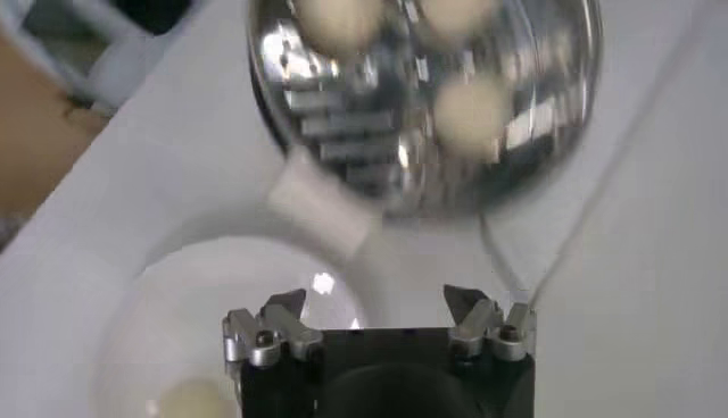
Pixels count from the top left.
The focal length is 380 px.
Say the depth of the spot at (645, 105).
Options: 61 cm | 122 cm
61 cm
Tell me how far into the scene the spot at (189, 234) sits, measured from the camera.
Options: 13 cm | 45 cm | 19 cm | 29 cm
45 cm
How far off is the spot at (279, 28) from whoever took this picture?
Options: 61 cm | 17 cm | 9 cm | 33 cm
33 cm
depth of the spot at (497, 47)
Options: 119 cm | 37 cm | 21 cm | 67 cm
37 cm
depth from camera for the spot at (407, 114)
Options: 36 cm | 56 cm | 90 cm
36 cm
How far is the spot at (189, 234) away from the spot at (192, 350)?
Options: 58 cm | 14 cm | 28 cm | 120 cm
14 cm
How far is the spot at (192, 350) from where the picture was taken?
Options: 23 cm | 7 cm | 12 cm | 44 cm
44 cm
